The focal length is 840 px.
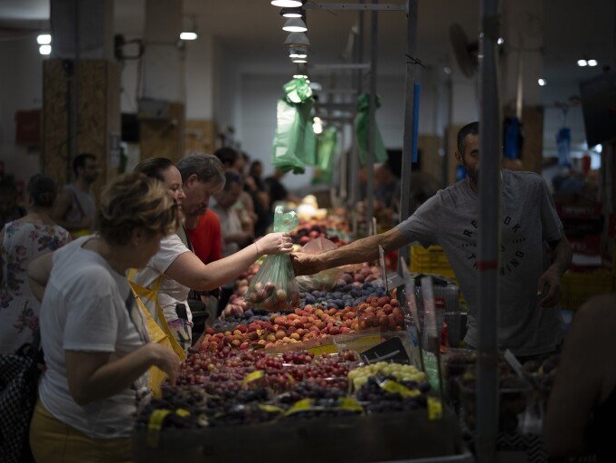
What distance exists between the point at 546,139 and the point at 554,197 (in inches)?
1012

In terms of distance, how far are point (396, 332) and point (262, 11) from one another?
43.4ft

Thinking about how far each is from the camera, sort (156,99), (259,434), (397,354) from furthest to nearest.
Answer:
(156,99), (397,354), (259,434)

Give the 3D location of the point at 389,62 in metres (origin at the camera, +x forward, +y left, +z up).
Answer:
(25.63, -2.48, 5.13)

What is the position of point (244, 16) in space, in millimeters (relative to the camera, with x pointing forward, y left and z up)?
(17000, 1285, 4349)

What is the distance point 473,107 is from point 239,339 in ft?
60.8

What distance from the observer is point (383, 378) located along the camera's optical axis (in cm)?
299

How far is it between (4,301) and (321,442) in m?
3.78

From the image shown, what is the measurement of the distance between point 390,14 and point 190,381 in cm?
1322

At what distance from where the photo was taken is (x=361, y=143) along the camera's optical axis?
8211 millimetres

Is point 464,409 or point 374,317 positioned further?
point 374,317

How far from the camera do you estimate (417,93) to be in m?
4.97

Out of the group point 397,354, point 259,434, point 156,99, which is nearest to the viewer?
point 259,434

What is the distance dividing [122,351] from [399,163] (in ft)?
71.9

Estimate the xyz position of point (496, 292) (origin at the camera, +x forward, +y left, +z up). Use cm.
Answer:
(251, -56, -18)

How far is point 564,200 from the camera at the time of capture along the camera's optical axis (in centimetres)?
906

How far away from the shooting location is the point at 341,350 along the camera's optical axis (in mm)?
3768

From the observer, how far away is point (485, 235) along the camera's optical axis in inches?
98.3

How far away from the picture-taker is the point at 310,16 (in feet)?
54.1

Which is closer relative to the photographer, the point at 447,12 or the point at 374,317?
the point at 374,317

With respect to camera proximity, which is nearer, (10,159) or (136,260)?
(136,260)

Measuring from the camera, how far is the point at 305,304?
4.97 meters

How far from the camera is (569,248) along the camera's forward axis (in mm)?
3966
